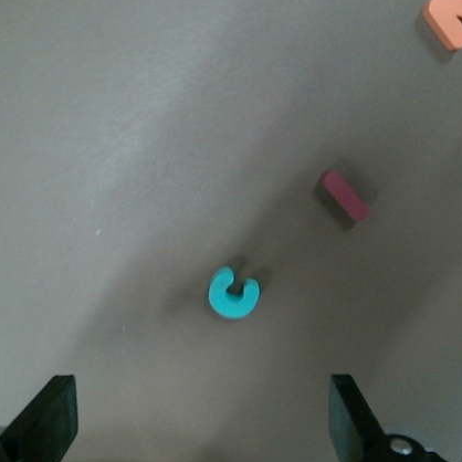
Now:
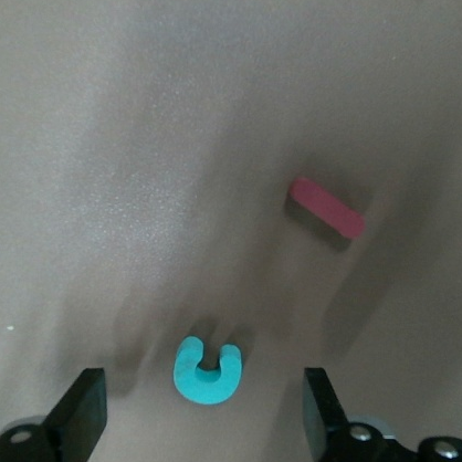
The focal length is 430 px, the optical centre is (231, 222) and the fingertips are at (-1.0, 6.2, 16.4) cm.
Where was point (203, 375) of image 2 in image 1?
[230, 296]
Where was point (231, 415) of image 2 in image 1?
[246, 328]
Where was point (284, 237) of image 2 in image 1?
[309, 210]
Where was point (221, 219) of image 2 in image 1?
[267, 187]
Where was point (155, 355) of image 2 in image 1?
[198, 273]
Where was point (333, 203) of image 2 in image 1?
[350, 193]
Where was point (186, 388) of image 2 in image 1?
[216, 302]
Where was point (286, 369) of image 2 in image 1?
[290, 305]
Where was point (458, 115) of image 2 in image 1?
[450, 152]
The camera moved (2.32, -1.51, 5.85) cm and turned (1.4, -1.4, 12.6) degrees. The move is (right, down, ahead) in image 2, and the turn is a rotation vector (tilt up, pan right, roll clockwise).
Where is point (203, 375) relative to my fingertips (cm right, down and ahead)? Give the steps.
In image 1: (230, 296)
Lens distortion: small
Without the rotation = (230, 296) rotated by (-1.4, 1.4, -12.6) degrees = (258, 304)
Parallax in y = 304 − 375 = -71 px
Pixels from centre = 304 − 222 = 82 px
Depth = (focal length × move down − pixels from centre × move ahead) / parallax = (430 × (-1.51) − 82 × 5.85) / (-71) = (-649.3 − 479.7) / (-71) = -1129 / (-71) = 15.9 cm
Right of the camera = (x − centre x) × depth / focal length = (203 − 231) × 15.9 / 430 = -1.0 cm
Down from the camera = (y − centre y) × depth / focal length = (375 − 222) × 15.9 / 430 = 5.7 cm
Offset = (right, down, depth) − fingertips = (-1.0, 5.7, 15.9) − (-1.0, 6.2, 16.4) = (0.0, -0.5, -0.5) cm
Between the fingers? yes
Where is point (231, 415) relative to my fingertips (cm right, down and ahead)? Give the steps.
In image 1: (246, 328)
Lens distortion: small
Without the rotation = (246, 328) rotated by (-1.4, 1.4, -12.6) degrees = (281, 332)
Parallax in y = 332 − 415 = -83 px
Pixels from centre = 332 − 222 = 110 px
Depth = (focal length × move down − pixels from centre × move ahead) / parallax = (430 × (-1.51) − 110 × 5.85) / (-83) = (-649.3 − 643.5) / (-83) = -1292.8 / (-83) = 15.6 cm
Right of the camera = (x − centre x) × depth / focal length = (231 − 231) × 15.6 / 430 = 0.0 cm
Down from the camera = (y − centre y) × depth / focal length = (415 − 222) × 15.6 / 430 = 7.0 cm
Offset = (right, down, depth) − fingertips = (0.0, 7.0, 15.6) − (-1.0, 6.2, 16.4) = (1.0, 0.8, -0.8) cm
Between the fingers? yes
